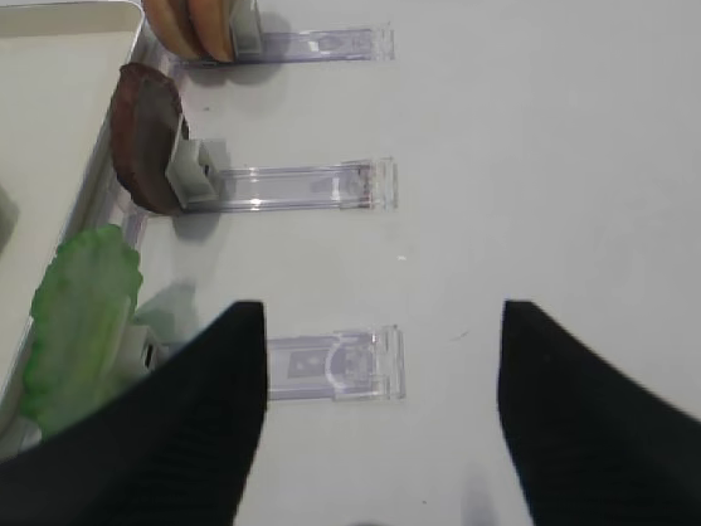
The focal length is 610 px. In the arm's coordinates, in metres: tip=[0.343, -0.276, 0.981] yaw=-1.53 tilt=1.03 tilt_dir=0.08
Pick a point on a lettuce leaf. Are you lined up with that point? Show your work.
Lettuce leaf: pixel (86, 321)
Spot straight below the gripper: below the picture
Offset right in the picture ≈ -0.141 m
Offset up in the picture ≈ 0.077 m
Picture right, in the arm's axes = (cos(yaw), sin(yaw)) = (cos(-1.53), sin(-1.53)) = (0.041, -0.999)
Picture up, in the arm's axes = (-sin(yaw), cos(yaw)) = (0.999, 0.041)
Move = offset right × picture right + offset up × picture up = -0.141 × (0.041, -0.999) + 0.077 × (0.999, 0.041) = (0.071, 0.144) m
New position = tip + move = (0.343, -0.276) + (0.071, 0.144) = (0.414, -0.132) m
Length of the move = √(0.071² + 0.144²) = 0.161 m
Lined up (within 0.02 m)? 0.161 ≥ 0.02, so no
